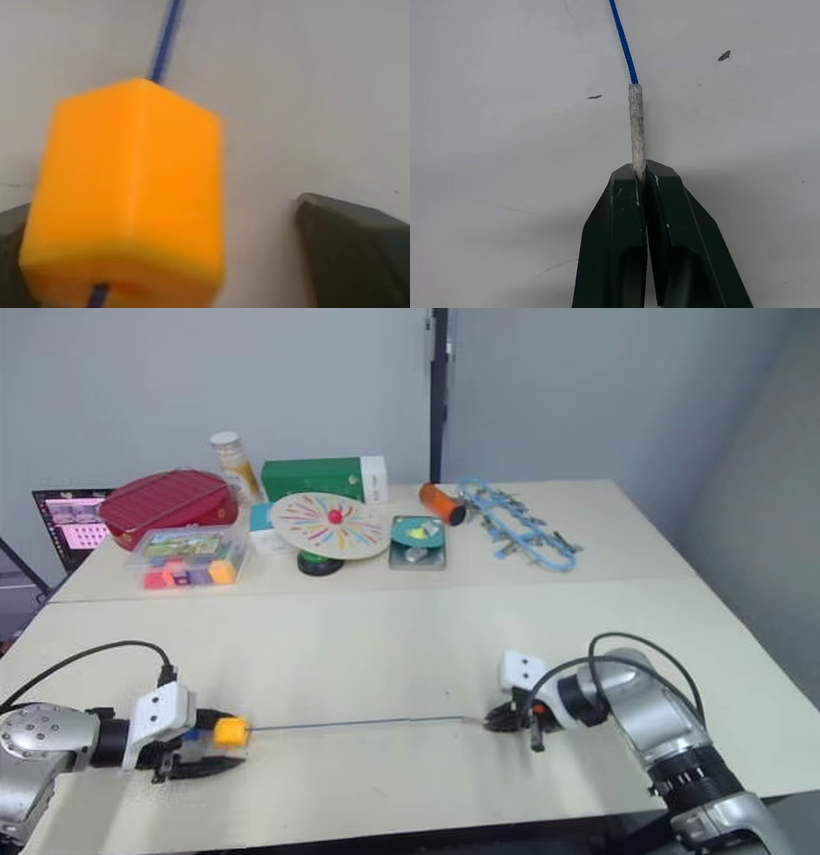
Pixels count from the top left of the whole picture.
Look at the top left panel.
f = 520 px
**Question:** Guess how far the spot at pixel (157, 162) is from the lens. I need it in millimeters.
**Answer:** The camera is 74 millimeters from the spot at pixel (157, 162).

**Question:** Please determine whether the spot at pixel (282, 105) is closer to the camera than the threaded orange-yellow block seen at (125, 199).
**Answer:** no

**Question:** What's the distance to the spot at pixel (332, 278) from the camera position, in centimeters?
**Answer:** It's 8.5 centimeters away.

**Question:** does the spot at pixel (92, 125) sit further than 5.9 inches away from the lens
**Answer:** no

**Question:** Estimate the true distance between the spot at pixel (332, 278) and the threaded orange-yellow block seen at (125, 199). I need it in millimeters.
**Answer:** Just about 37 millimeters.

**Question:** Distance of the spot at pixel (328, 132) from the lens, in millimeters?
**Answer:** Looks like 109 millimeters.

